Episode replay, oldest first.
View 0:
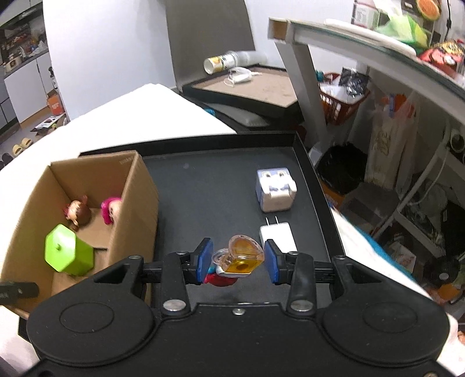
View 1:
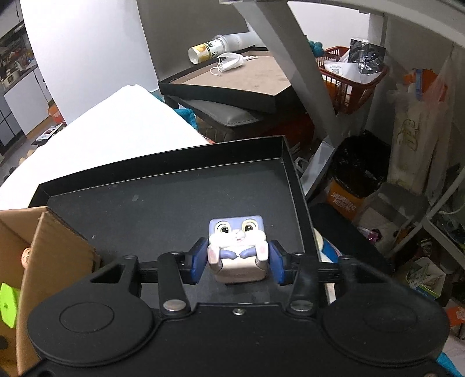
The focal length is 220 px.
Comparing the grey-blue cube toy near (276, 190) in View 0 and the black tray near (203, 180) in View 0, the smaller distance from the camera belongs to the grey-blue cube toy.
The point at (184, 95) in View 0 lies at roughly 0.569 m from the camera.
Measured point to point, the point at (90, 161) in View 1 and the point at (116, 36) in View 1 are 1.211 m apart.
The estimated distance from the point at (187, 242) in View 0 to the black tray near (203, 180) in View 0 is 0.100 m.
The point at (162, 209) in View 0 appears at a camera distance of 0.278 m.
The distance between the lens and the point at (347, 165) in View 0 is 0.621 m.
